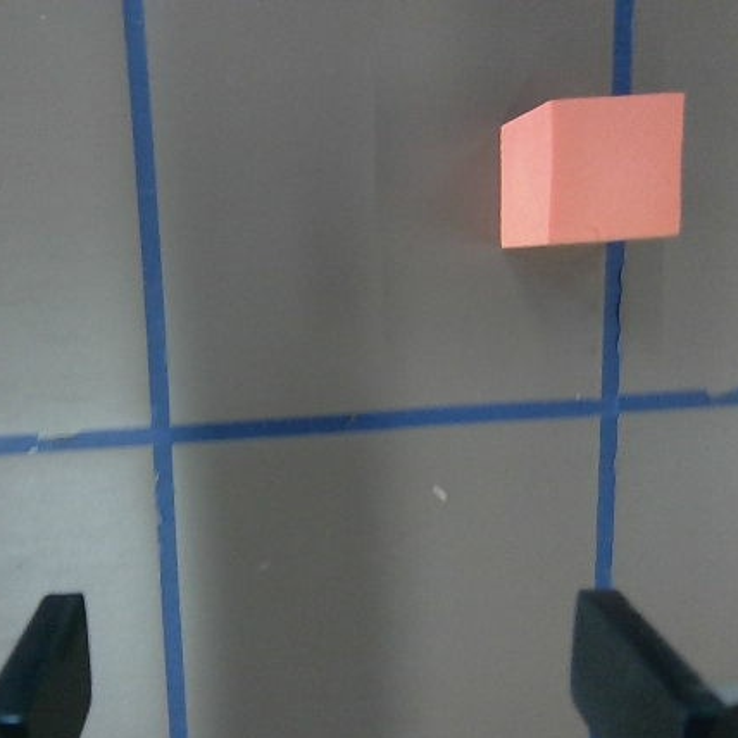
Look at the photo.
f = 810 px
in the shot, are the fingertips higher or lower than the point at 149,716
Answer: higher
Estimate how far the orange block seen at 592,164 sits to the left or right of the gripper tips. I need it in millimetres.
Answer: 121 millimetres right
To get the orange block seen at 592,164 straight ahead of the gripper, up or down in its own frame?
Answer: up
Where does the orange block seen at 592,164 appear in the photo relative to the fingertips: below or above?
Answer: above
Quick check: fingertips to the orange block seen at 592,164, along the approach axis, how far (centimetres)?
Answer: 21.3 centimetres
